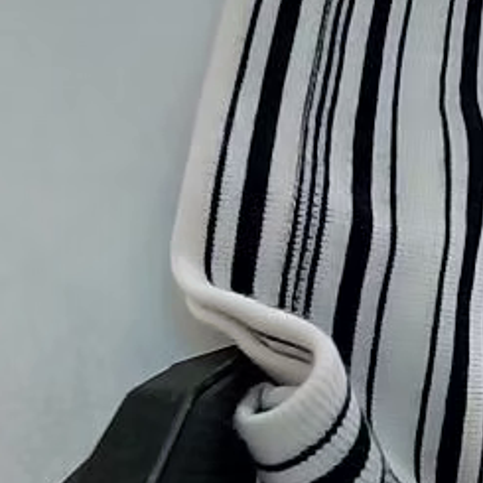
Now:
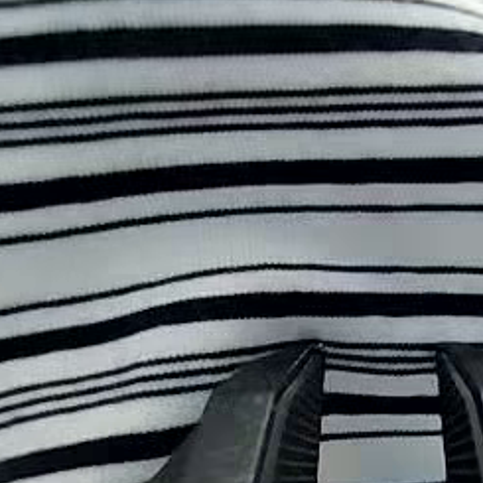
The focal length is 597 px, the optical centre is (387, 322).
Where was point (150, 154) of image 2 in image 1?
moved
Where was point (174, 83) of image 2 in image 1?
moved
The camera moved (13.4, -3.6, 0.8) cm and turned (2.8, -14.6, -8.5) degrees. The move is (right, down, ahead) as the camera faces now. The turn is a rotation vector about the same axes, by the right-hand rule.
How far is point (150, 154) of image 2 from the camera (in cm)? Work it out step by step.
Same point in image 1: it moved, so can't triangulate
Depth ≈ 9.6 cm
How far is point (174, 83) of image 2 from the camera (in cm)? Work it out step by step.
Same point in image 1: it moved, so can't triangulate
Depth ≈ 9.4 cm
